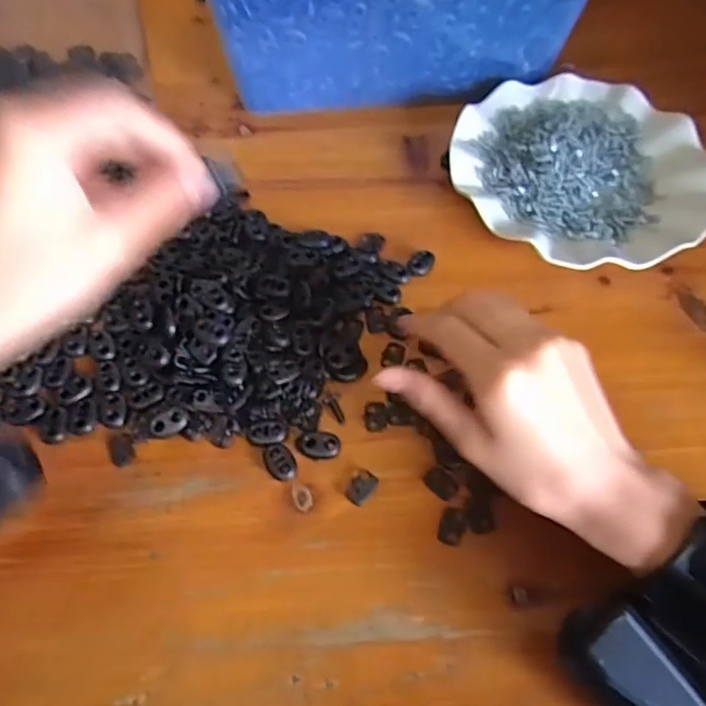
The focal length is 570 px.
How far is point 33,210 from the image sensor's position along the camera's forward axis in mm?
204

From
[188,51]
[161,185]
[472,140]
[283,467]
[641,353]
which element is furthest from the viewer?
[188,51]

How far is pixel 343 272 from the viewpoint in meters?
0.372

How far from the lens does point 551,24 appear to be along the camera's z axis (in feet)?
1.402

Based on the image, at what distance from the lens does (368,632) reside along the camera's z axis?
270 mm

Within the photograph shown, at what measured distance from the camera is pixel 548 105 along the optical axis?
45.2 centimetres

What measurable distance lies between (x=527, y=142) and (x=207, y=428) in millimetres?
303

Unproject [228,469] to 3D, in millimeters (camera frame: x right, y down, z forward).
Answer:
(-68, 63, 312)

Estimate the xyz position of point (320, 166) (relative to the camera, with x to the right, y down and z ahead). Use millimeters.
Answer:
(-25, -145, 446)

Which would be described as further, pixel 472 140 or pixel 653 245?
pixel 472 140

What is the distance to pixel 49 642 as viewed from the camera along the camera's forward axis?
265 mm

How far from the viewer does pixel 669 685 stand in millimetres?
222

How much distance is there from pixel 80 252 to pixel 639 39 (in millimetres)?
537

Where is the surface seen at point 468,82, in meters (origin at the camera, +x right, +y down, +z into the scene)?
(0.093, -0.218, 0.465)

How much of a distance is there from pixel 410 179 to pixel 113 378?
259 mm

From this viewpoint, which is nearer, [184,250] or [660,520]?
[660,520]

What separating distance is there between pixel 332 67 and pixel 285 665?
401 mm

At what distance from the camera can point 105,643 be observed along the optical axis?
0.266m

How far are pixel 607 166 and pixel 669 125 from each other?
0.203 feet

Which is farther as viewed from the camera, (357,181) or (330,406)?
(357,181)

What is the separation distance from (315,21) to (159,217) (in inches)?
9.64

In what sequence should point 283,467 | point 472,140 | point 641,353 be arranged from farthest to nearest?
point 472,140 → point 641,353 → point 283,467

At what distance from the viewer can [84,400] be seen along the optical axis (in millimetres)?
326
